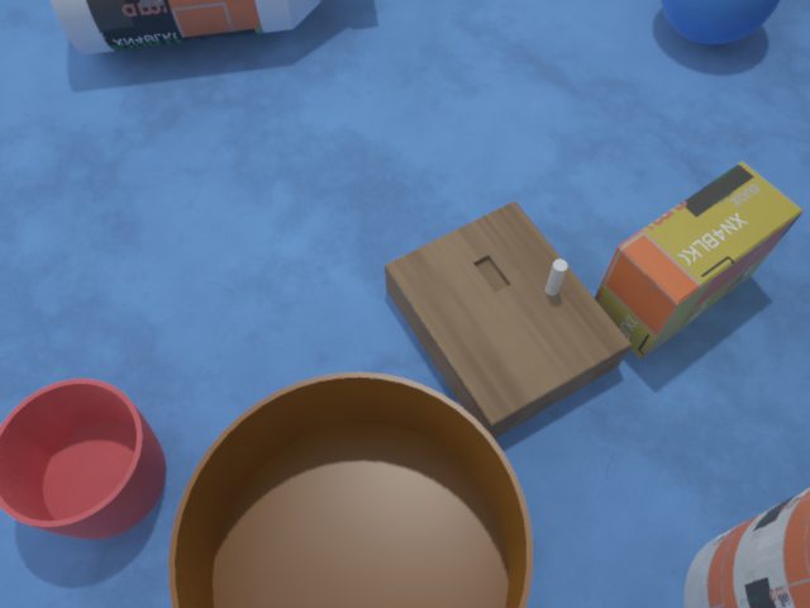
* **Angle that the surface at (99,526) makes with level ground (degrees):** 86
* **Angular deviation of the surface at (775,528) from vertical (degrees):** 0
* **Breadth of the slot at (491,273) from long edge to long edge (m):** 0.007
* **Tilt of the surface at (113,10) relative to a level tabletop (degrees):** 81
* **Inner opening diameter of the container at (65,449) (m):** 0.046
